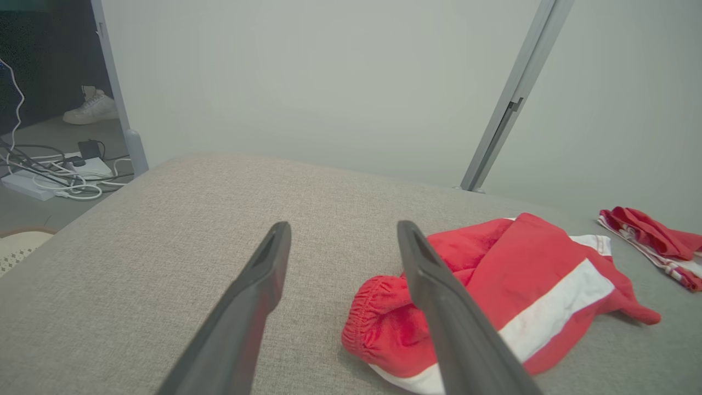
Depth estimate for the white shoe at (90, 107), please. 132.6 cm
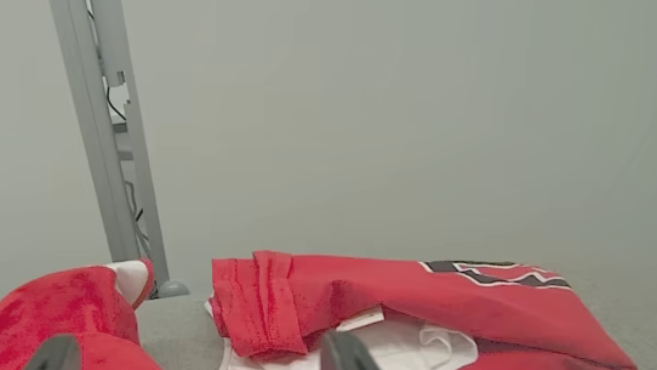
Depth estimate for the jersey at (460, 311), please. 31.7 cm
